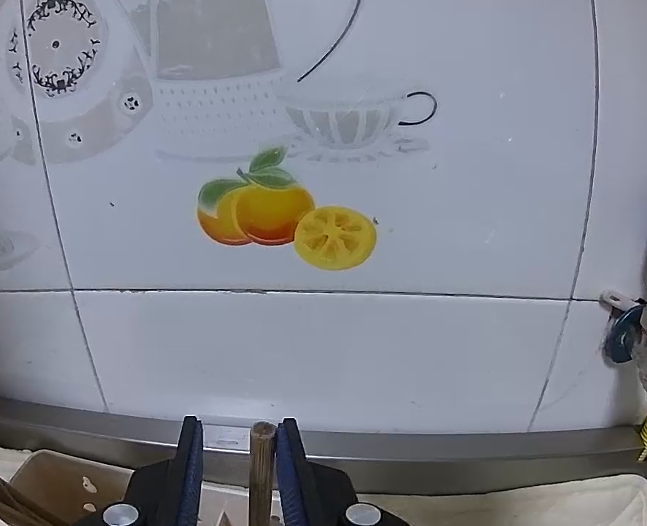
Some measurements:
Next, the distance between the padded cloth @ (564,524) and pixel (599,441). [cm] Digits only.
7.1
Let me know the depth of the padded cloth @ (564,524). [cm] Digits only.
27.9
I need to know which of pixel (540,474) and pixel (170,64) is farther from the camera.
pixel (540,474)
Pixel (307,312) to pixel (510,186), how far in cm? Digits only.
14.2
